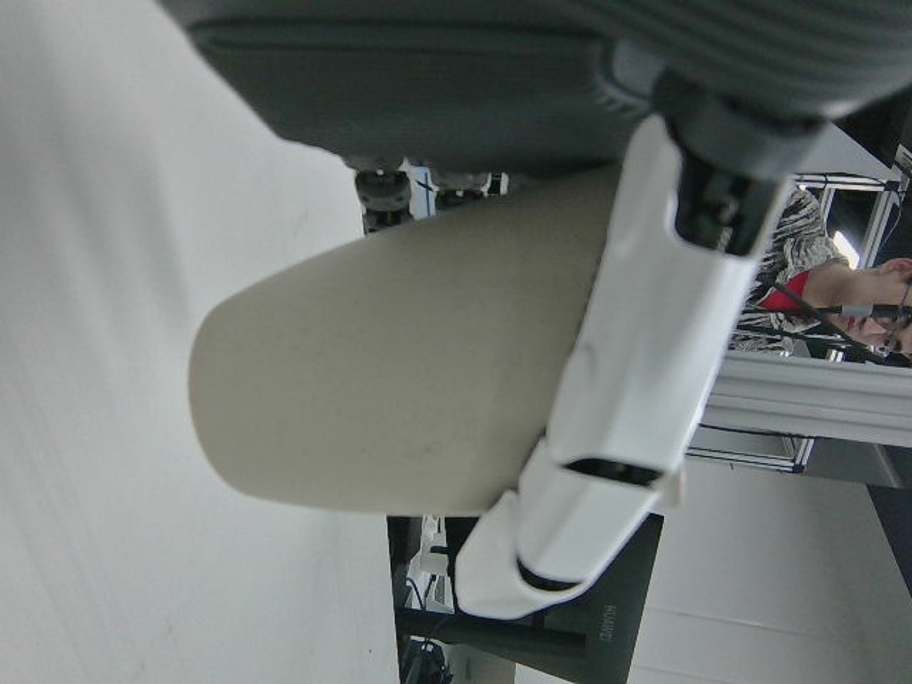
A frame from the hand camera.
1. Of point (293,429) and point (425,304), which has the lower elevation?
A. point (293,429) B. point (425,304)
A. point (293,429)
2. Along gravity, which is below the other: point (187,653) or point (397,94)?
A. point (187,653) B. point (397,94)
A. point (187,653)
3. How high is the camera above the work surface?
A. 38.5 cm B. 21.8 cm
B. 21.8 cm
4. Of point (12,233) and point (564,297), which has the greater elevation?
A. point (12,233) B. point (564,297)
B. point (564,297)
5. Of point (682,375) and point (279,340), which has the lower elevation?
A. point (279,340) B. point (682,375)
A. point (279,340)
